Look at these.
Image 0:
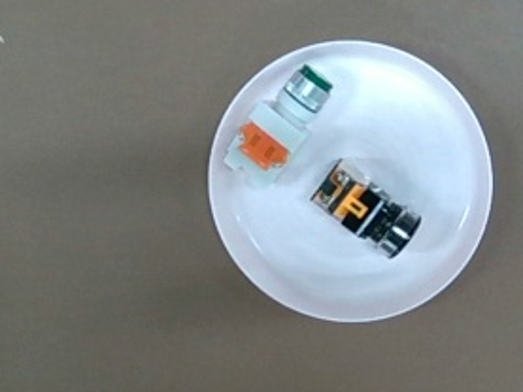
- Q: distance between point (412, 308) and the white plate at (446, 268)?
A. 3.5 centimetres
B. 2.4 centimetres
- A.
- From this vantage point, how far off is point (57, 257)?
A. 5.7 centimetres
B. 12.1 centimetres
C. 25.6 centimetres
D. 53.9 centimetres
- D.
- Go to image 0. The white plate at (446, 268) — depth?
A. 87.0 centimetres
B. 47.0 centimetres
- B.
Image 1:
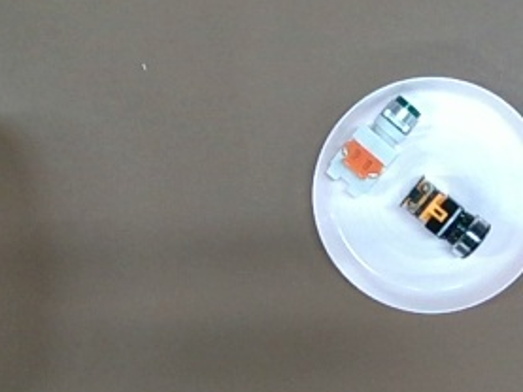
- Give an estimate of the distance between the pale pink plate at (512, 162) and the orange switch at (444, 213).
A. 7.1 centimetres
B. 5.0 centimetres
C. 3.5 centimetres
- A.
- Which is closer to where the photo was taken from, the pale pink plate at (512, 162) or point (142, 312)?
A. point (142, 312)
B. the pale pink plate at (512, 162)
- B.
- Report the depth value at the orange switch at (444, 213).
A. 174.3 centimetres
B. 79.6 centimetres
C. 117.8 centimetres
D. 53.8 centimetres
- D.
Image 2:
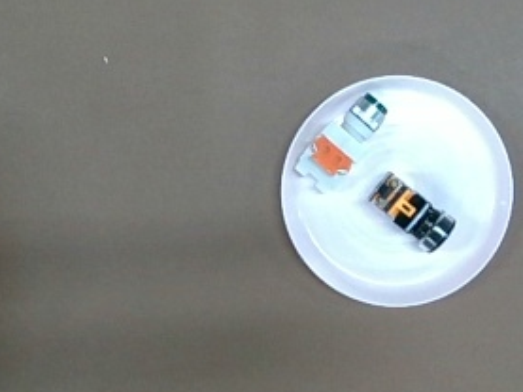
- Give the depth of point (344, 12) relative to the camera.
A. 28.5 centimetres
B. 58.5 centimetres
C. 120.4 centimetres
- B.
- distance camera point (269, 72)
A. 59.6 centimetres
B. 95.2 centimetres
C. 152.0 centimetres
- A.
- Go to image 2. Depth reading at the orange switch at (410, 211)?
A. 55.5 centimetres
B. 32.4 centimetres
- A.
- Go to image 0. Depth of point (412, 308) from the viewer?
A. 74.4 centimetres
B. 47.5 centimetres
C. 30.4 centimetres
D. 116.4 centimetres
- B.
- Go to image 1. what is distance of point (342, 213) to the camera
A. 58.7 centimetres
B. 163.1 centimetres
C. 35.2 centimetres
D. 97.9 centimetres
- A.
